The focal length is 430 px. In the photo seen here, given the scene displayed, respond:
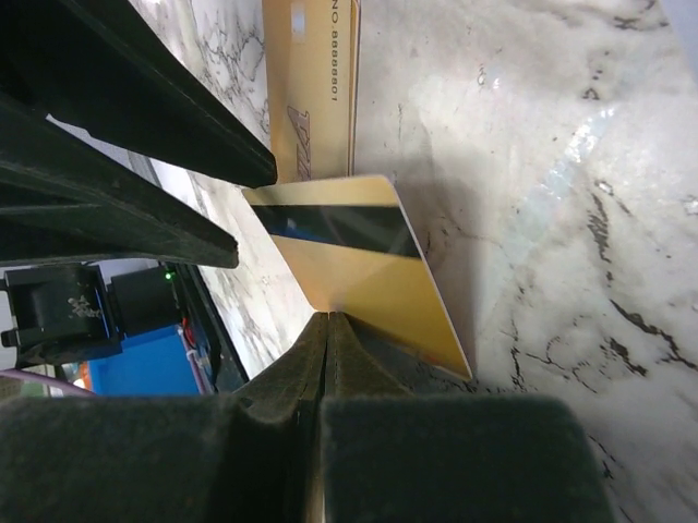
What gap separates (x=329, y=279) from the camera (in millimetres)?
133

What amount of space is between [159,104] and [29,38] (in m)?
0.032

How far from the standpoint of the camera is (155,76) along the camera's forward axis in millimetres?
105

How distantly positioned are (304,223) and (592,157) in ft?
0.251

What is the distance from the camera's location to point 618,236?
6.5cm

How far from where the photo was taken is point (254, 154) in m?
0.123

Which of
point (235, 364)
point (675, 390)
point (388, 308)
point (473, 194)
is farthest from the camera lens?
point (235, 364)

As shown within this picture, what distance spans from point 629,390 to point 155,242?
0.111 meters

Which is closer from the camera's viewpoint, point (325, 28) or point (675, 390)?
point (675, 390)

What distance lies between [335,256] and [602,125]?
0.073 metres

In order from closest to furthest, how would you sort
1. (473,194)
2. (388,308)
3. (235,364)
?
(473,194) → (388,308) → (235,364)

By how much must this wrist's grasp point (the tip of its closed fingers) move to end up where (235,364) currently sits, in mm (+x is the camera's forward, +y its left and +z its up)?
(190, 87, -60)

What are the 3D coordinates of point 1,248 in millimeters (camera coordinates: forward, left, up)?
(116, 96, 4)

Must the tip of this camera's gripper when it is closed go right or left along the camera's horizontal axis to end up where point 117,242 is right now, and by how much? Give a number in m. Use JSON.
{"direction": "left", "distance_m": 0.060}

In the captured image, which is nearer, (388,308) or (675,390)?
(675,390)

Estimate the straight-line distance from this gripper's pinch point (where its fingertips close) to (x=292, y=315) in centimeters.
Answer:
5.1

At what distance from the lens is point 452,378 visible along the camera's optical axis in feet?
0.351

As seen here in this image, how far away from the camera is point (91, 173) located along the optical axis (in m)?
0.092

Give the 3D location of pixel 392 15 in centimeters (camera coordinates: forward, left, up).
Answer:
(9.4, -0.9, 5.5)

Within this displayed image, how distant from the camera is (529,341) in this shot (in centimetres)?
8.4

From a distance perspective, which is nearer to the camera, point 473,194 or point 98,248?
point 473,194

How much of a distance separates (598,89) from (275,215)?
97mm

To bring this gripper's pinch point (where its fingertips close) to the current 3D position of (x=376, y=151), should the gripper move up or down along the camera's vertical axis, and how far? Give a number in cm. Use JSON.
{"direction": "up", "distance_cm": 4.9}

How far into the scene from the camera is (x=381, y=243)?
0.097 m

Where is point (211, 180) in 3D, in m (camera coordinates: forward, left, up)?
(0.263, 0.087, 0.051)

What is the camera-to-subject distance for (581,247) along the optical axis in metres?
0.070

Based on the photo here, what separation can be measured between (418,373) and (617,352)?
0.190 feet
